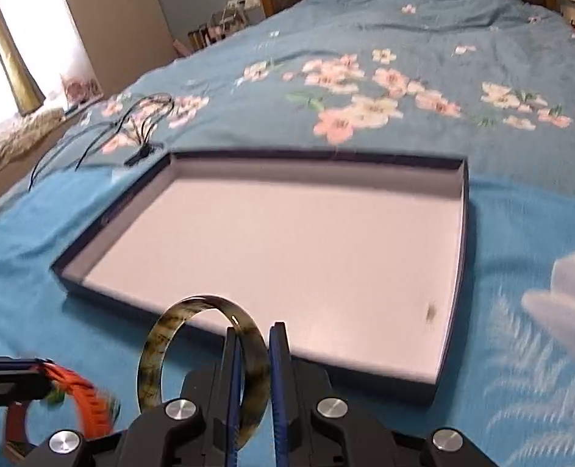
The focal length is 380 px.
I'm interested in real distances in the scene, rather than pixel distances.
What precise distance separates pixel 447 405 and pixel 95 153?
2.969 feet

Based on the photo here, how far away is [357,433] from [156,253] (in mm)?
266

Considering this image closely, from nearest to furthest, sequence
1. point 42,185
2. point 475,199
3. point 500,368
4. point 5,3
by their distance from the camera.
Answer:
1. point 500,368
2. point 475,199
3. point 42,185
4. point 5,3

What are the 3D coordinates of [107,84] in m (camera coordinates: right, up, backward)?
(-1.233, 1.058, -2.249)

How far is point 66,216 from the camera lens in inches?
15.61

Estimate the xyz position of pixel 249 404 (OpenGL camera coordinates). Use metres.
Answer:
(-0.011, -0.053, -0.108)

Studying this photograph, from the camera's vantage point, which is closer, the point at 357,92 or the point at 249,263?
the point at 249,263

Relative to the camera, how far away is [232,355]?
0.10 m

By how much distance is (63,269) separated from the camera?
0.28 metres

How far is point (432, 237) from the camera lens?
25.1 cm

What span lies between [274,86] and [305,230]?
0.48m

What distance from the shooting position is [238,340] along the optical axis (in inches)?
4.35

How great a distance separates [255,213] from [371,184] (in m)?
0.10

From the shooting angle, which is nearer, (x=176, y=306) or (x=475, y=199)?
(x=176, y=306)

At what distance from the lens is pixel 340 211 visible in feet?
0.96

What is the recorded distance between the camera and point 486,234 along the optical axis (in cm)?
23.9

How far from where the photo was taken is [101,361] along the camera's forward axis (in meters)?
0.22

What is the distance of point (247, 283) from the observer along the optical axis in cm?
25.5

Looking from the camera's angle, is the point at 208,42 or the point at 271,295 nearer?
the point at 271,295

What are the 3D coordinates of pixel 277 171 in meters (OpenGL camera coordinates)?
(-0.009, 0.057, -0.342)

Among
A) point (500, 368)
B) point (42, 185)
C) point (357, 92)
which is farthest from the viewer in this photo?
point (357, 92)

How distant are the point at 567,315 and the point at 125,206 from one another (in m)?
0.38

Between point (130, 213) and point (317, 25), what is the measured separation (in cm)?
133.5
